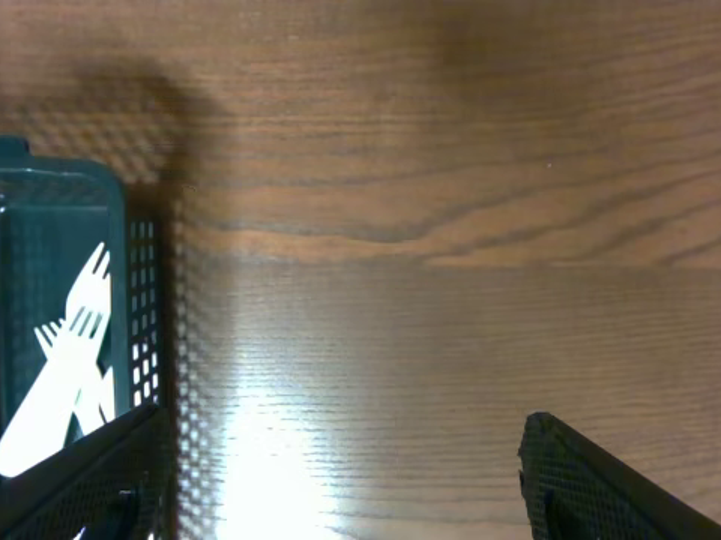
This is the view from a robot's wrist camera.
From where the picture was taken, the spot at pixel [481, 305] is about 301 mm away.
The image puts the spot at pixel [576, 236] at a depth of 300 mm.
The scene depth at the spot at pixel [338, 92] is 288 mm.
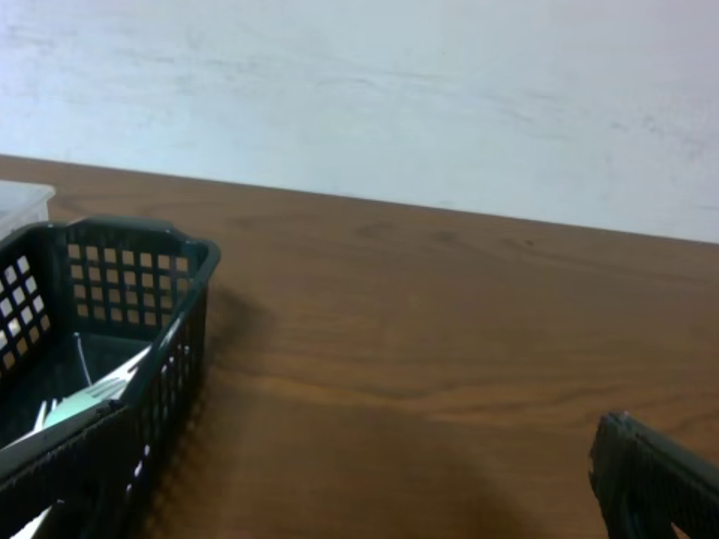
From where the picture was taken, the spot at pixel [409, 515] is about 262 mm away.
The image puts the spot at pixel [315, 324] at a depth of 395 mm.
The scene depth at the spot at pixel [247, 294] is 420 mm.
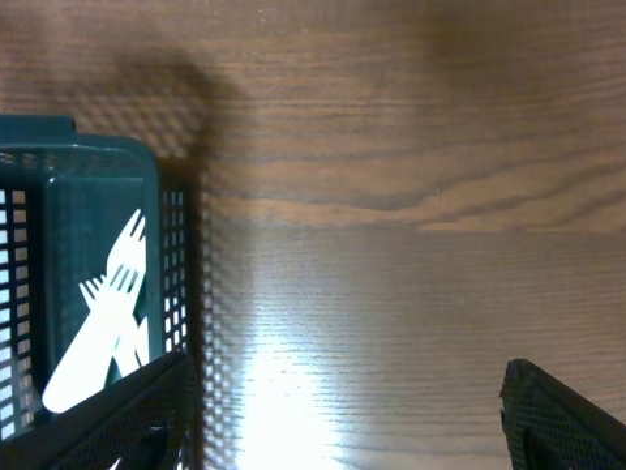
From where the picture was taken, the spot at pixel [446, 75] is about 282 mm away.
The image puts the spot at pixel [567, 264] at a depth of 284 mm.
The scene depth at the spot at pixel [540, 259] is 285 mm.
